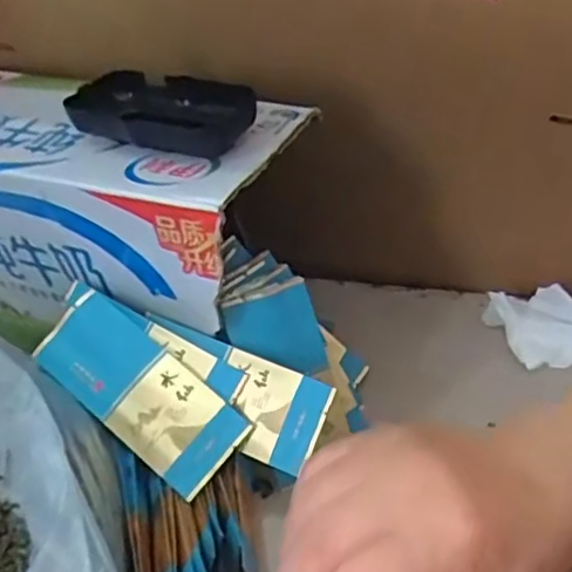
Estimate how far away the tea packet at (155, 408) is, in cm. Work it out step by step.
Edge pixels: (58, 321), (220, 466)
Real size: about 12.8 cm
Size in the image = sqrt((220 - 58)^2 + (466 - 321)^2) = 217 px
Focal length: about 720 px
Depth = focal length * real size / size in the image = 720 * 12.8 / 217 = 42.5 cm
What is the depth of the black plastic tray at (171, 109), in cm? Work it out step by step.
Edge pixels: (67, 97), (251, 125)
Real size: about 10.8 cm
Size in the image = sqrt((251 - 67)^2 + (125 - 97)^2) = 186 px
Depth = focal length * real size / size in the image = 720 * 10.8 / 186 = 41.8 cm
